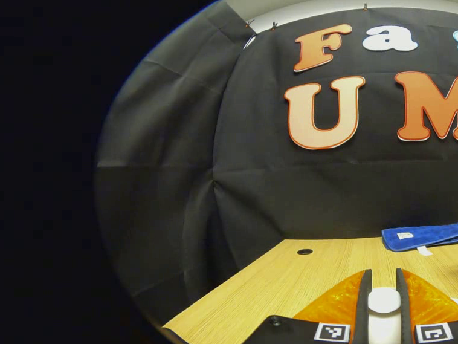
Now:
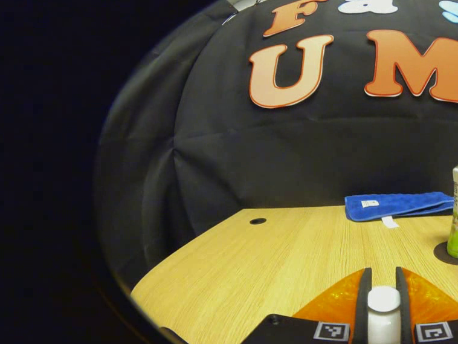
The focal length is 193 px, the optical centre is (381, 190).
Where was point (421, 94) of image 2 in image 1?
[446, 137]
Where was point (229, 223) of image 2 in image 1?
[276, 253]
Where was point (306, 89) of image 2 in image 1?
[344, 133]
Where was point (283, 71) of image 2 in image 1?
[320, 112]
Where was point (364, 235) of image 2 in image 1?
[403, 263]
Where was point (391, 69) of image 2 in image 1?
[419, 113]
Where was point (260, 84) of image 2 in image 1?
[299, 124]
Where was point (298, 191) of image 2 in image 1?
[339, 224]
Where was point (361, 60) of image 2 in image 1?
[391, 103]
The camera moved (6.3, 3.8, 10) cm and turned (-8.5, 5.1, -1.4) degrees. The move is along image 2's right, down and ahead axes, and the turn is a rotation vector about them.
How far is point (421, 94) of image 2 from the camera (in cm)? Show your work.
Same point in image 1: (446, 137)
Lens distortion: too large to triangulate
Estimated depth: about 57.7 cm
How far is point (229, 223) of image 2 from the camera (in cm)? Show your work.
Same point in image 1: (276, 253)
Lens distortion: too large to triangulate
Estimated depth: about 49.0 cm
